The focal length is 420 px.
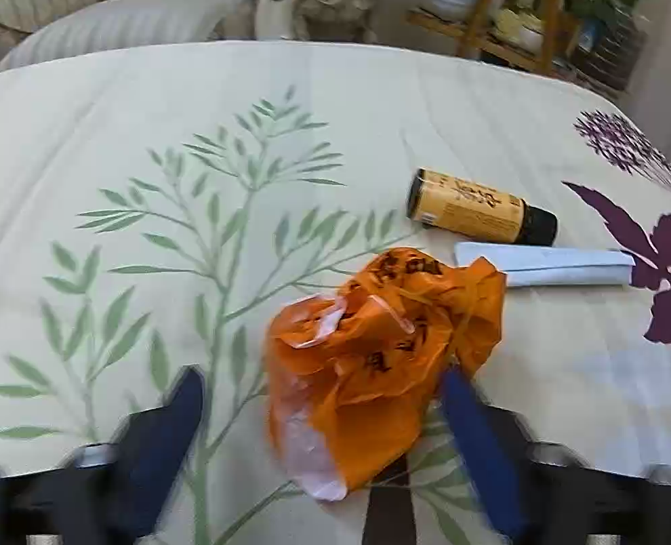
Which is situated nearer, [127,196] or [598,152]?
[127,196]

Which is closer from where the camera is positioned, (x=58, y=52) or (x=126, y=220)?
(x=126, y=220)

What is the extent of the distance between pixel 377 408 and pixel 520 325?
3.22 inches

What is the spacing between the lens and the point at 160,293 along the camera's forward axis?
150mm

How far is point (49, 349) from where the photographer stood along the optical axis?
12.8cm

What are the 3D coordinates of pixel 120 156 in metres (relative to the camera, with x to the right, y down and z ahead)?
(-0.119, -0.064, 0.204)

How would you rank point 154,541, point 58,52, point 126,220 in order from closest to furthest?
point 154,541 → point 126,220 → point 58,52

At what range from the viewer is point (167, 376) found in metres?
0.129

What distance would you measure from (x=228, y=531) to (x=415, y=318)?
0.081m

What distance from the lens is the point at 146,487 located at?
6.4cm

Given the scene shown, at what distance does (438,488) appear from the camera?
114 mm

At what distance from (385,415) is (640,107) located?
1701 millimetres

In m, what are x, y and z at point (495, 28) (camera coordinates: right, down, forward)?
(0.391, -0.589, 0.835)

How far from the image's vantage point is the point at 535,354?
0.148 meters

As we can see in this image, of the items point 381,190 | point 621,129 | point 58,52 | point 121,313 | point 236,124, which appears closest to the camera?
point 121,313

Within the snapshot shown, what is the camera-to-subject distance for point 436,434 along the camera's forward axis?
126mm

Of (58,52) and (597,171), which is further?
(58,52)

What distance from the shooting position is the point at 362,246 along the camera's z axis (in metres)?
0.176

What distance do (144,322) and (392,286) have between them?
0.299 ft

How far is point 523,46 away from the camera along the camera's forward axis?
0.797 m

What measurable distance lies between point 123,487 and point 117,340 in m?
0.085

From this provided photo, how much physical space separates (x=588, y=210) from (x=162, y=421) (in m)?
0.239

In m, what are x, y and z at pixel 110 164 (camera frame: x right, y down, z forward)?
(-0.122, -0.059, 0.199)
